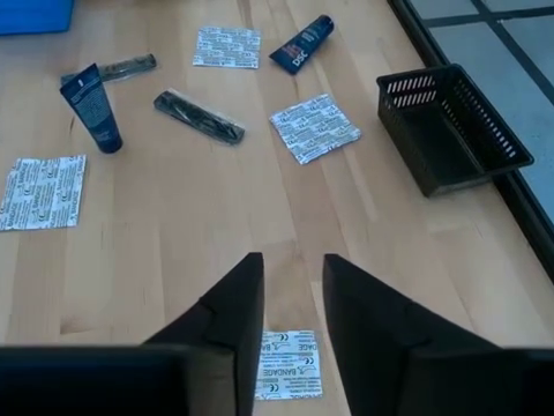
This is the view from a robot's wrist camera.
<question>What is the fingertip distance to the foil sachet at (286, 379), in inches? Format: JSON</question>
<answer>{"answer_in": 9.9}</answer>
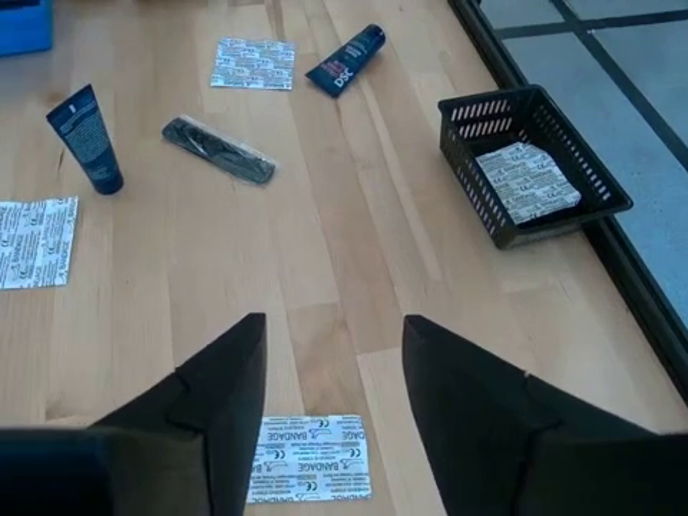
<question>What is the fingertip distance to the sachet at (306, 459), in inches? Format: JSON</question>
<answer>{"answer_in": 9.9}</answer>
